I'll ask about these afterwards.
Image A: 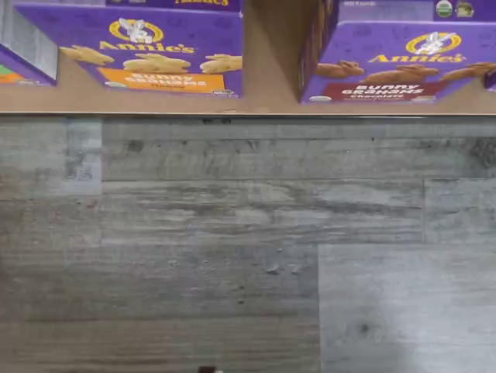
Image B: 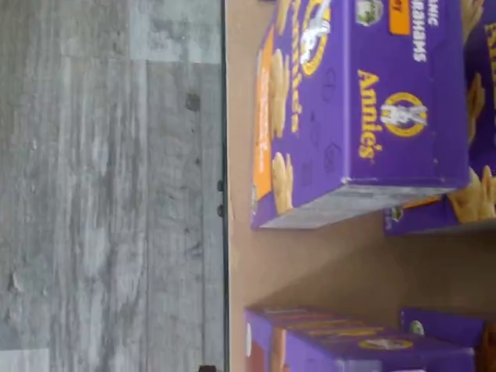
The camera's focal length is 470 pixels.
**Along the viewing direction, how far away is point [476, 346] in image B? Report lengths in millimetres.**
267

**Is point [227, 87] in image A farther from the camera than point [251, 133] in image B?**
yes

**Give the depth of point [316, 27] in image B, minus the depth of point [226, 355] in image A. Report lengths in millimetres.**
-338

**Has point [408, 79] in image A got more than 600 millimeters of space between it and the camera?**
no

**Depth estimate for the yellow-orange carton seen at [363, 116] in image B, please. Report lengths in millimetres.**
160

